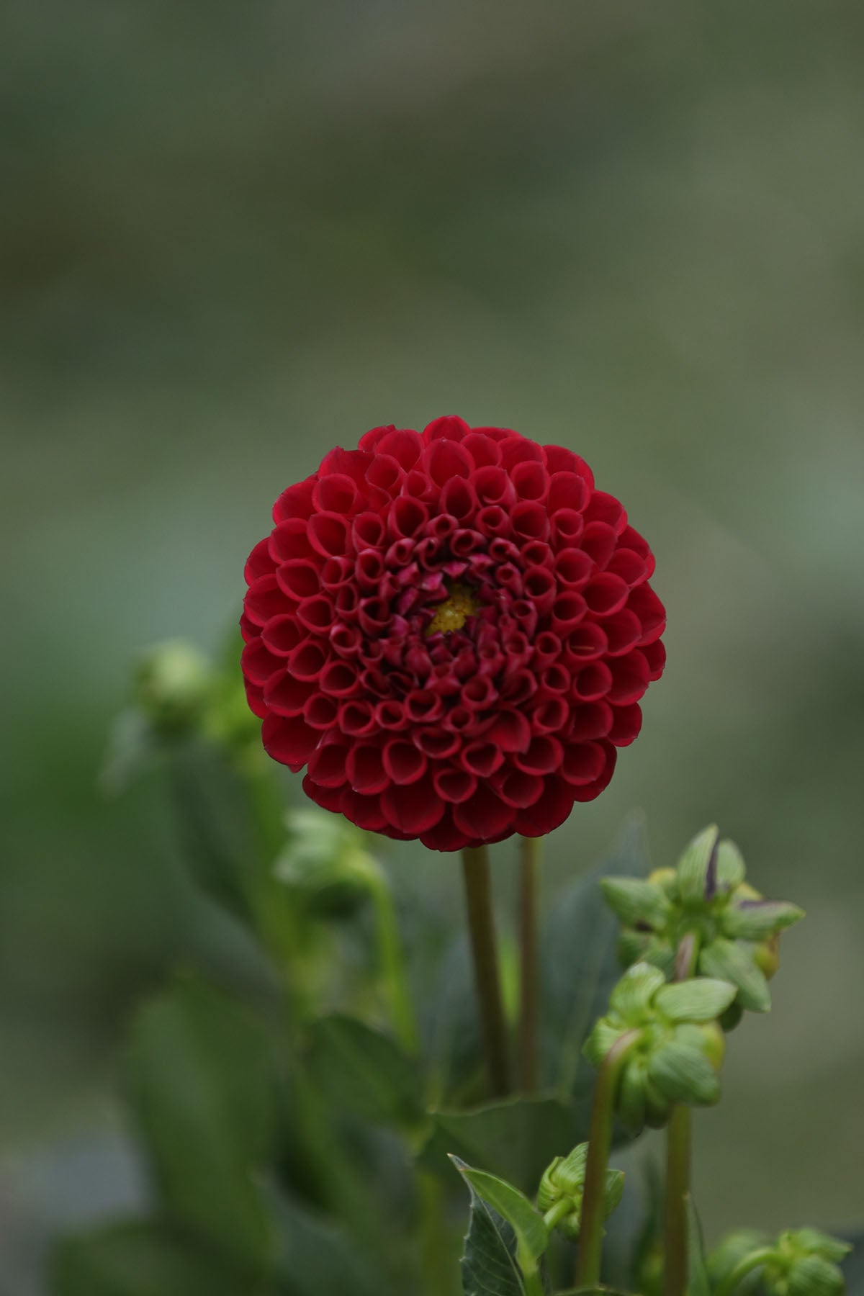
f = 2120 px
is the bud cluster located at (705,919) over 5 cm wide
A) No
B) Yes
A
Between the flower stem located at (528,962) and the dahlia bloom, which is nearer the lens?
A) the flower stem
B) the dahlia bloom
B
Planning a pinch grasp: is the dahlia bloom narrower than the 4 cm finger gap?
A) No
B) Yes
A
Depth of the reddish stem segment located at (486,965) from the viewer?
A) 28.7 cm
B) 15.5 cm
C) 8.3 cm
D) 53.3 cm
A
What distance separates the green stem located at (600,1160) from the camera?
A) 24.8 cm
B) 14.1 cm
A
